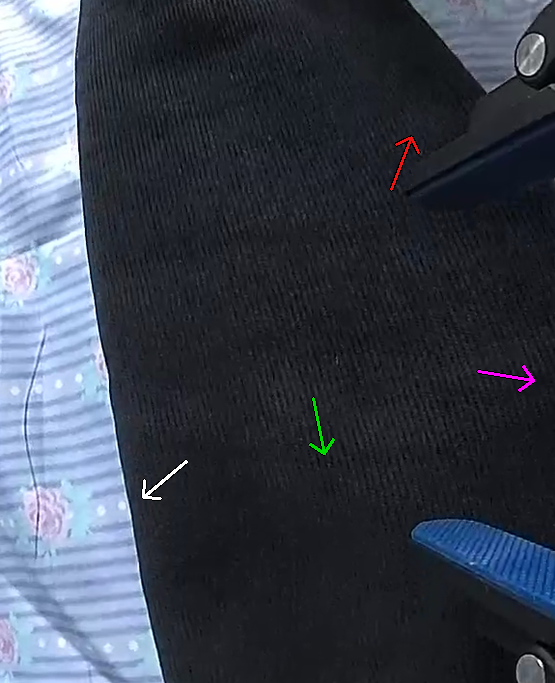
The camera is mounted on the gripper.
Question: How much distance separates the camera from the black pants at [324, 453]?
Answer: The black pants at [324, 453] sits about 14.0 centimetres away.

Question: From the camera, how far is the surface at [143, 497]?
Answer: I'd say 15.1 centimetres.

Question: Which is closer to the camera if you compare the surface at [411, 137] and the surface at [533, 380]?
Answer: The closer one is the surface at [533, 380].

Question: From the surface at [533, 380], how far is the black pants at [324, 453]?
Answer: It's about 5.4 centimetres.

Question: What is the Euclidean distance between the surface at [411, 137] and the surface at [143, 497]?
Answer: roughly 12.4 centimetres

